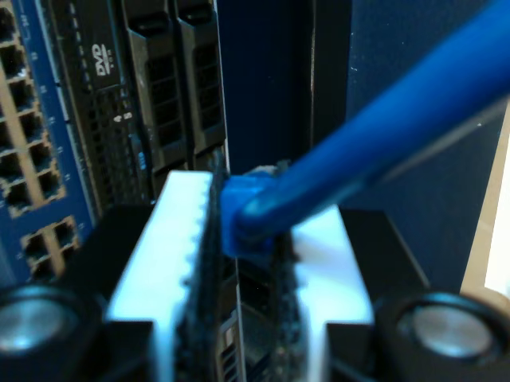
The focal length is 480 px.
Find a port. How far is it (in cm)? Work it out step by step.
Location: (11, 173)
Opposite edges: (5, 155), (13, 181)
Size in pixels = sqrt((13 - 5)^2 + (181 - 155)^2) = 27 px
Physical size ≈ 1.2 cm
Depth = focal length * physical size / size in pixels = 480 * 1.2 / 27 = 21.3 cm
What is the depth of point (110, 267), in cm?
7.8
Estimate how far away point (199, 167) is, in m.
0.270
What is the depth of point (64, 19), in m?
0.208
